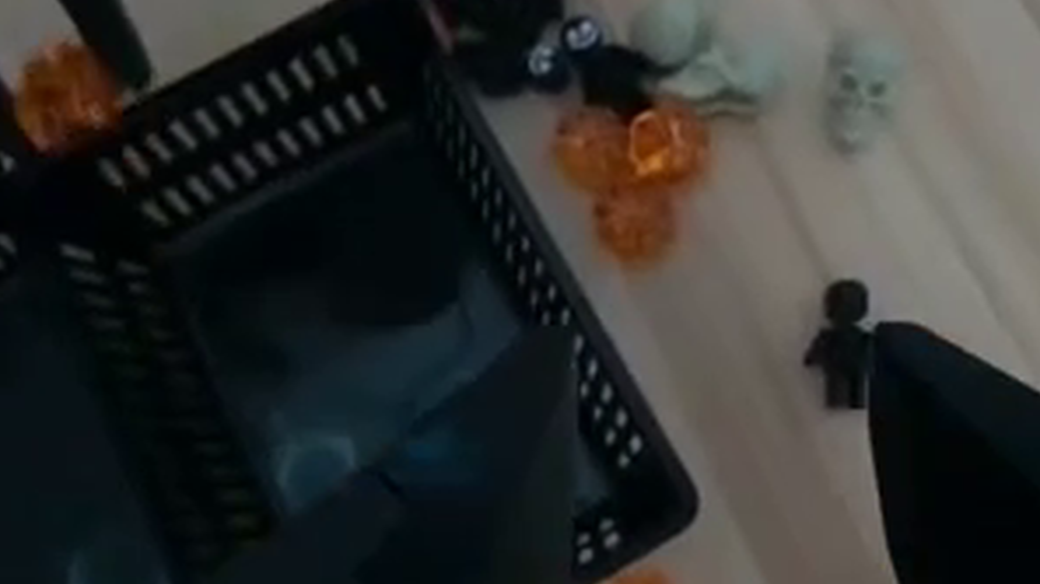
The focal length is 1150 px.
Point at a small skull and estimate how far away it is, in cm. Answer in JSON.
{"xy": [866, 64], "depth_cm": 32.4}
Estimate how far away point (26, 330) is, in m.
0.320
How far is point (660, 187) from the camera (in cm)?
32.4
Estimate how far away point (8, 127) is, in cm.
22.1
